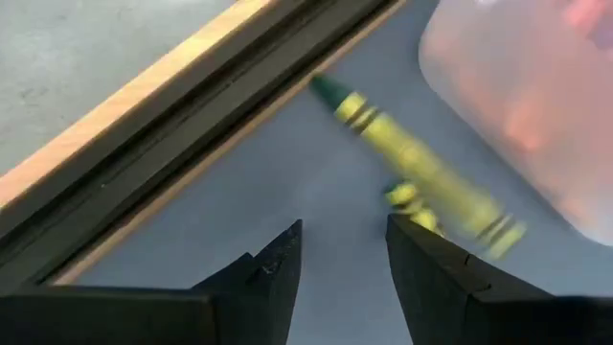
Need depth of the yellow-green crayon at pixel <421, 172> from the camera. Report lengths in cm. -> Roughly 11.3 cm.
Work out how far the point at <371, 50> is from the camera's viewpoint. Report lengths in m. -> Roughly 0.115 m.
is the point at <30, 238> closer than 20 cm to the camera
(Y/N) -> Y.
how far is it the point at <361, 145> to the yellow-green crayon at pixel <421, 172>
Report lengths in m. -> Roughly 0.024 m.
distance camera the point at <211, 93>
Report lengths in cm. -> Roughly 9.6 cm.
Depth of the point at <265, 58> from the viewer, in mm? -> Roughly 99 mm.
